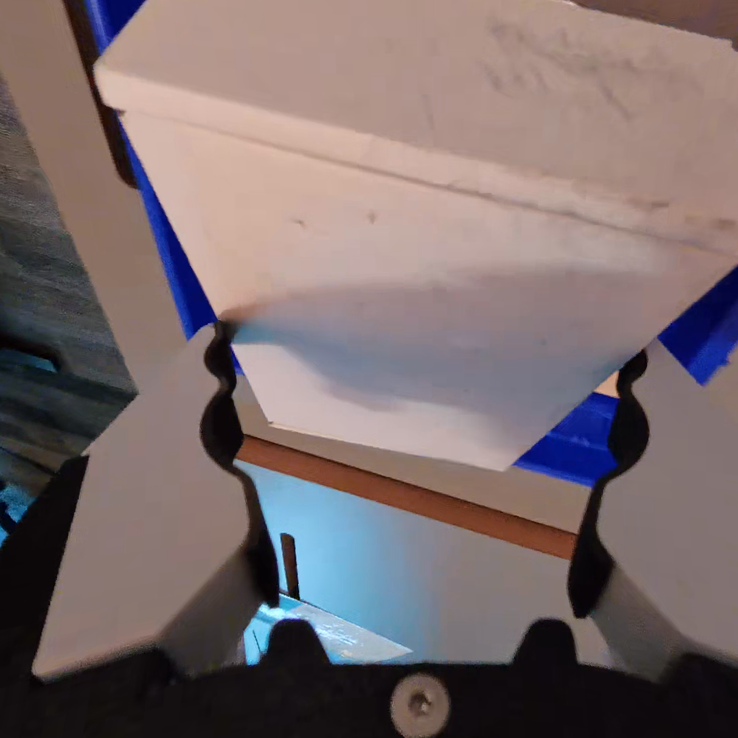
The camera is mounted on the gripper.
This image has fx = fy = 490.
Q: Is the gap between the camera and the spot at pixel 148,91 smaller than 0.1 m? Reply YES or NO.
A: YES
Q: If you measured straight from the spot at pixel 231,174 to the spot at pixel 267,504 with a ruler, what would you get?
A: 0.564 m
Q: distance camera the spot at pixel 670,187
A: 0.072 m
Q: Relative to the spot at pixel 568,550, how far back does the spot at pixel 267,504 sit?
A: 0.120 m
Q: The spot at pixel 231,174 is how far from the camera?
A: 0.089 m
Q: Which of the spot at pixel 184,209 and the spot at pixel 42,448 is at the greater distance from the camera?
A: the spot at pixel 42,448
